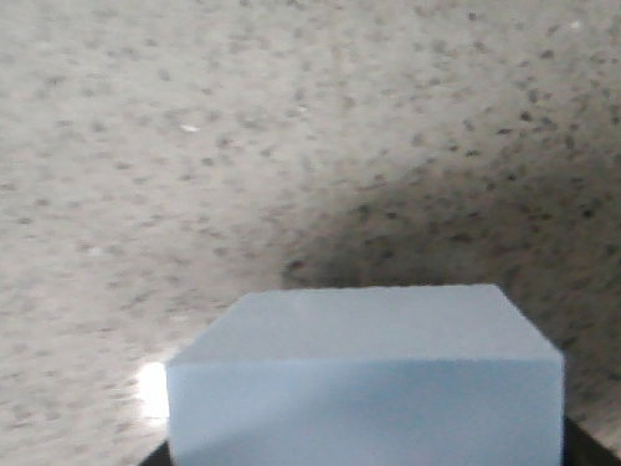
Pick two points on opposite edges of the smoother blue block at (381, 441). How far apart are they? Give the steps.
Real span ≈ 5.8 cm
Edges: (170, 441), (560, 441)
Span in the image = 560 - 170 = 390 px
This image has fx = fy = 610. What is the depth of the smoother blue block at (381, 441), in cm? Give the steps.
Distance = focal length * real span / span in the image = 610 * 5.8 / 390 = 9.1 cm
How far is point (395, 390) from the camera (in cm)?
9.1
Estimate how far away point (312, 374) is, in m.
0.092
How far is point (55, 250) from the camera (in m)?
0.165
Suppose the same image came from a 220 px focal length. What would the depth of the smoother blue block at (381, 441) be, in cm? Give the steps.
Distance = focal length * real span / span in the image = 220 * 5.8 / 390 = 3.3 cm
